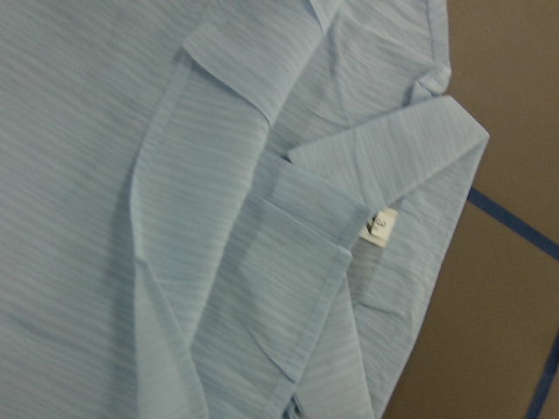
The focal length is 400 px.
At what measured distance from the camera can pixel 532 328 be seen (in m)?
0.271

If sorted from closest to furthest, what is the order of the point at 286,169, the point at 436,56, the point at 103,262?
the point at 103,262 → the point at 286,169 → the point at 436,56

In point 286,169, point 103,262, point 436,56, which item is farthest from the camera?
point 436,56

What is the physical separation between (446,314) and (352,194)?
0.100m

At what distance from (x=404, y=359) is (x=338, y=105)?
0.527ft

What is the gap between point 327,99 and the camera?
0.251 m

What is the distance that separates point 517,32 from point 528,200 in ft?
0.398

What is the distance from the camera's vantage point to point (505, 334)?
10.48 inches

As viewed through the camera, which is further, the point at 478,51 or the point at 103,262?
the point at 478,51

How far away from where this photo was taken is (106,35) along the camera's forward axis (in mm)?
224

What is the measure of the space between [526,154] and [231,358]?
23.7cm

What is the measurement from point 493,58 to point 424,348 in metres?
0.203

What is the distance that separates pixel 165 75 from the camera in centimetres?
22.9

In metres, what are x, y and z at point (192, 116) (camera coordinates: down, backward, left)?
(-0.052, -0.228, 0.050)

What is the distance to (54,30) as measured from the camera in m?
0.219

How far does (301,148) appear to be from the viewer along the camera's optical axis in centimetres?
24.2

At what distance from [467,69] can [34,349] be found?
30.8 cm

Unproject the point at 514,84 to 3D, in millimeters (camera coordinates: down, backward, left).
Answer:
(-87, -282, -163)

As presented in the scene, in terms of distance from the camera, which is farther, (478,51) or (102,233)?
(478,51)

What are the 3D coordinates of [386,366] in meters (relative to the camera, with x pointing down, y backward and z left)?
(0.095, -0.242, -0.063)

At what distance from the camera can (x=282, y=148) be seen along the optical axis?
0.791ft

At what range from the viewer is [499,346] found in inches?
10.41
